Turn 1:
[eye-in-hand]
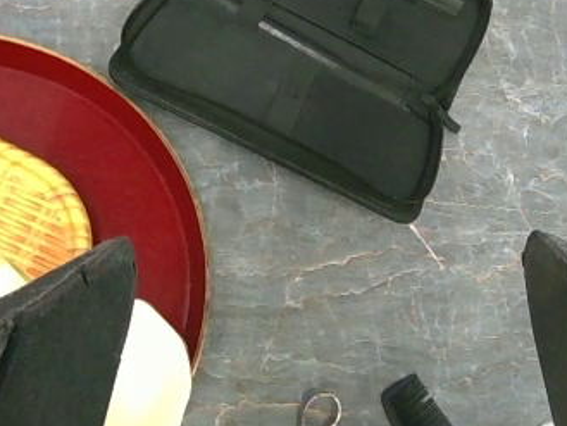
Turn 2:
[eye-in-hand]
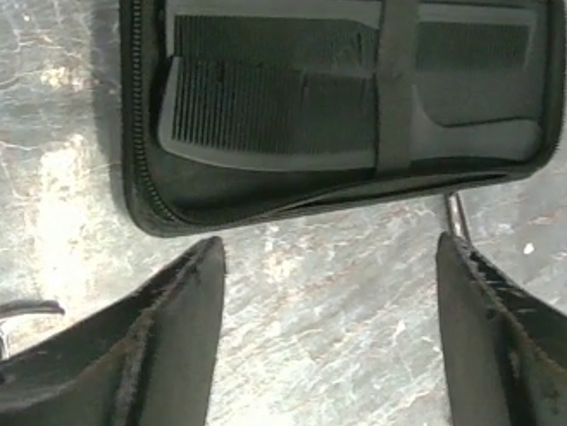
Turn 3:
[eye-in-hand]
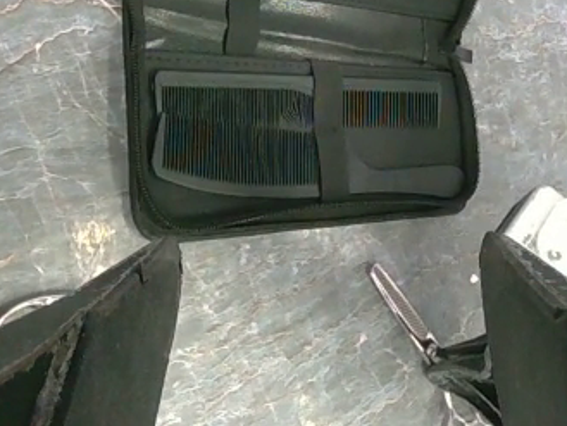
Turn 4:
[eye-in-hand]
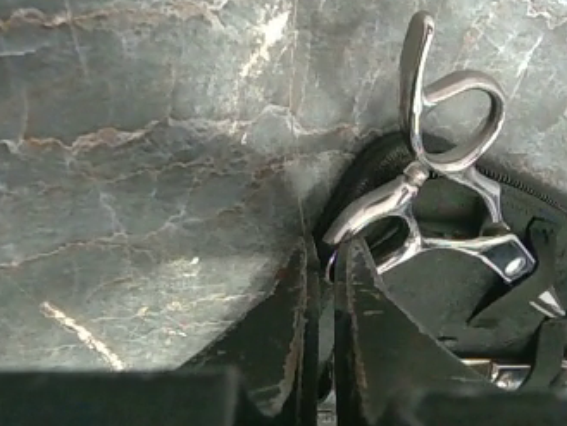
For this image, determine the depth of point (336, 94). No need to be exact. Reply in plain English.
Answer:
Roughly 14 cm.
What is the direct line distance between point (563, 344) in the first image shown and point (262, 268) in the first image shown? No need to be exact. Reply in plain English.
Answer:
33 cm or so.
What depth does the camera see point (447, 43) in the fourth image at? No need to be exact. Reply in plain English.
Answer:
15 cm.
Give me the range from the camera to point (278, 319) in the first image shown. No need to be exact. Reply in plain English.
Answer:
44 cm.
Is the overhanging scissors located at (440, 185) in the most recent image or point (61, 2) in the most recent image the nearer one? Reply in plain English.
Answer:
Looks like point (61, 2) in the most recent image.
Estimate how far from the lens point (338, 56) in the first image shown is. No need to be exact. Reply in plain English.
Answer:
Around 47 cm.
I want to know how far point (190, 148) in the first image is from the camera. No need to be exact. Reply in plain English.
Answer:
I'd say 45 cm.
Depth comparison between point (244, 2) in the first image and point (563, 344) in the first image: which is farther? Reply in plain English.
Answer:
Point (244, 2) in the first image is deeper.
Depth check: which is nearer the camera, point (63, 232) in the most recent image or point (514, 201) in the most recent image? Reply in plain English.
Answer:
It's point (63, 232) in the most recent image.
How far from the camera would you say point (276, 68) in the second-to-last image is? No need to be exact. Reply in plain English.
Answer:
Somewhere near 35 cm.
